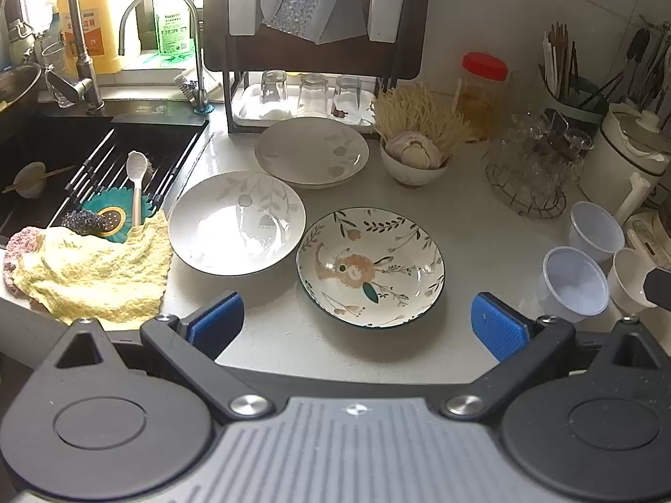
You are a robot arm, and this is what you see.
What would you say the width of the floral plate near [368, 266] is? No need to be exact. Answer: 0.18 meters
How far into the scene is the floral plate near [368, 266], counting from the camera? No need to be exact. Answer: 0.46 meters
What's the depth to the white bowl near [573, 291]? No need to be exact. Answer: 0.48 meters
